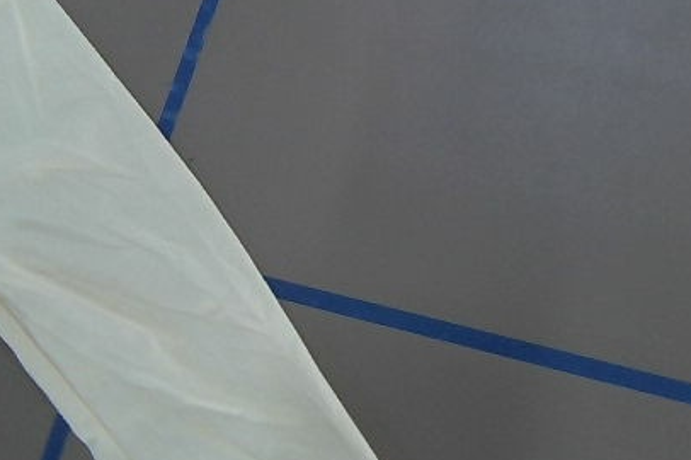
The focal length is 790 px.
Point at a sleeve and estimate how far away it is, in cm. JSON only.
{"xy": [17, 157], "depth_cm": 44.3}
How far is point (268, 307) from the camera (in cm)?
40.8
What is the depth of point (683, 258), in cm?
40.0
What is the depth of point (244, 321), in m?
0.41
